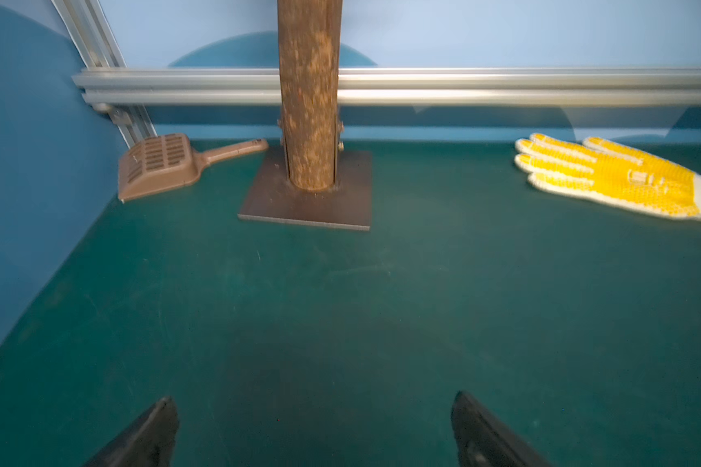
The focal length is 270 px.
how to center the jaws on the yellow glove? left or right, up or down, how much
Use m. No need to be exact. Tell me briefly. Jog 0.34 m right and 0.01 m up.
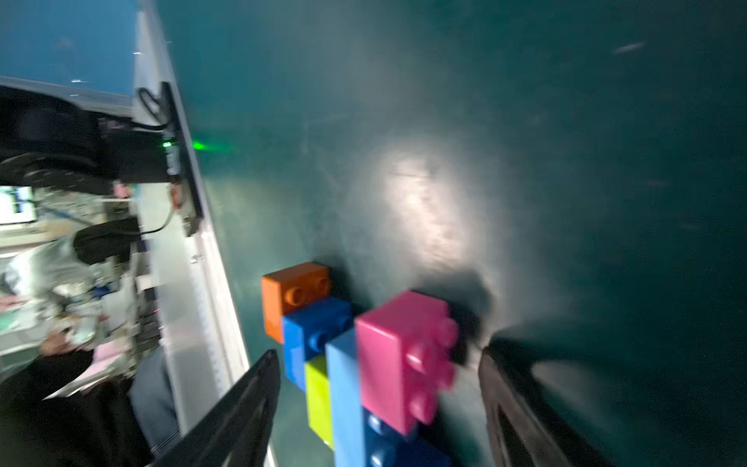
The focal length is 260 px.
how to center the jaws on the orange brick seen at (297, 286)? left or right, up or down, how much
Use m. No need to be exact. Tell me briefly. Jog 0.04 m left and 0.00 m up.
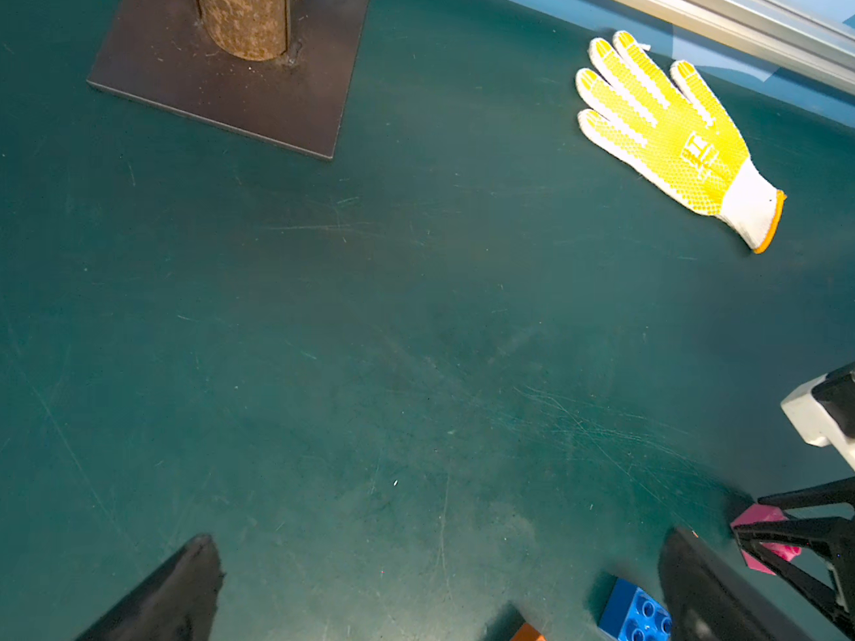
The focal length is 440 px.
how to center the jaws on the dark blue block seen at (637, 621)? left or right, up or down, how much
Use m. No need to be exact. Tell me briefly. Jog 0.12 m right and 0.20 m down.
